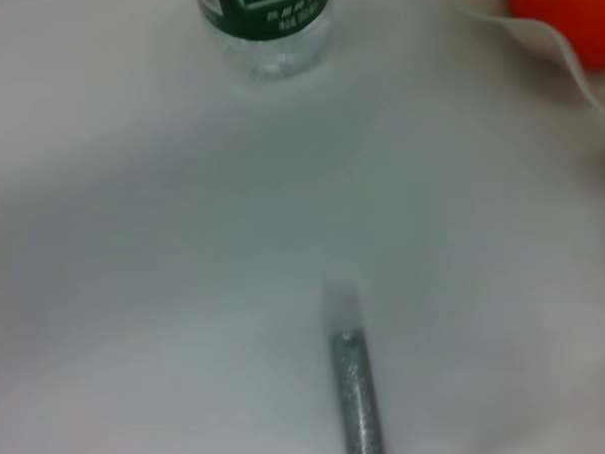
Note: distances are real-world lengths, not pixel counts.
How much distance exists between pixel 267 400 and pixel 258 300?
39 mm

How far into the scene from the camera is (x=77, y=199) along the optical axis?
269 mm

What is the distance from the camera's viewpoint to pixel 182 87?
0.940 ft

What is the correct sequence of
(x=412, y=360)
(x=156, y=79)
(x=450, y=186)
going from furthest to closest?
(x=156, y=79) > (x=450, y=186) > (x=412, y=360)

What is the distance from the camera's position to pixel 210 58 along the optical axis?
0.955 ft

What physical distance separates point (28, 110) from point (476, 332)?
0.222 meters

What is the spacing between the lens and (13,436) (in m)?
0.235

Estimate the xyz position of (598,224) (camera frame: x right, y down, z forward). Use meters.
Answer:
(0.121, -0.001, 0.248)

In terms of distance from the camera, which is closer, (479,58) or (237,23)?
(237,23)

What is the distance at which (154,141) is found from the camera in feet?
0.909

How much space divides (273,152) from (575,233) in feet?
0.430

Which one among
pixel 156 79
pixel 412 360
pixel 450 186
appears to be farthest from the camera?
pixel 156 79

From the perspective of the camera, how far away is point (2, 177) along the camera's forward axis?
27.6 centimetres

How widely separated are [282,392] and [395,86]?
0.474ft

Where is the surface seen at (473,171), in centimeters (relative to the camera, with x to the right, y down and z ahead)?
(7.3, -2.4, 26.1)

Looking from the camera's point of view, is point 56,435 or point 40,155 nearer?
point 56,435

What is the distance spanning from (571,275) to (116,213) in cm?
19.0

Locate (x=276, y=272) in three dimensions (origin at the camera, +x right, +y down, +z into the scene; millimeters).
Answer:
(-11, 19, 251)

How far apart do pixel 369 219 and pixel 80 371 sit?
0.131m

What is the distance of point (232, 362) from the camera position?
23.9 cm

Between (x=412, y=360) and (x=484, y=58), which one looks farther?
(x=484, y=58)

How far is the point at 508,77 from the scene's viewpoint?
10.86 inches

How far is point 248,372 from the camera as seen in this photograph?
23.7 cm
